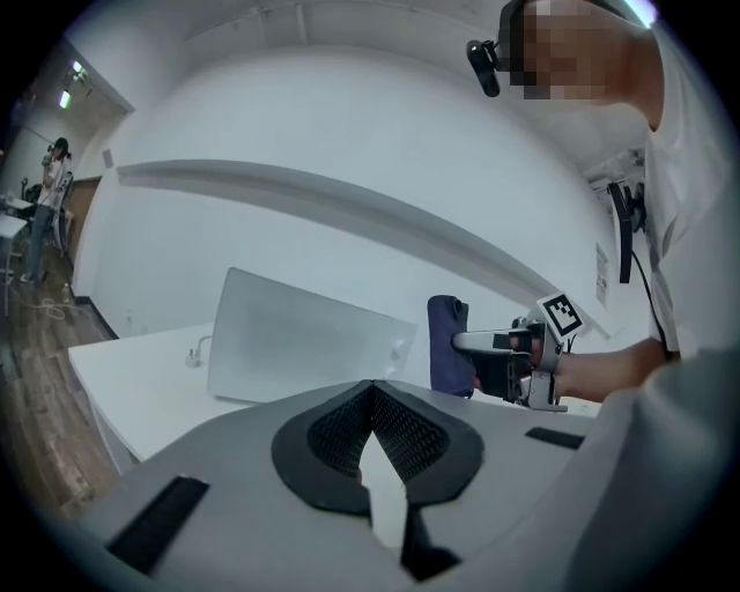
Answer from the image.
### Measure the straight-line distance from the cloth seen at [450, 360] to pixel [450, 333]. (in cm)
3.7 cm.

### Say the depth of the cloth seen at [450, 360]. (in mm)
218 mm.

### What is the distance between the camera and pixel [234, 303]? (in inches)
9.9 in.

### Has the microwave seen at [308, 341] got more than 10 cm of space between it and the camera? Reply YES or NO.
YES.

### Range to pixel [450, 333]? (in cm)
23.1 cm.

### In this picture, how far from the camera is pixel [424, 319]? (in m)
0.901 m.

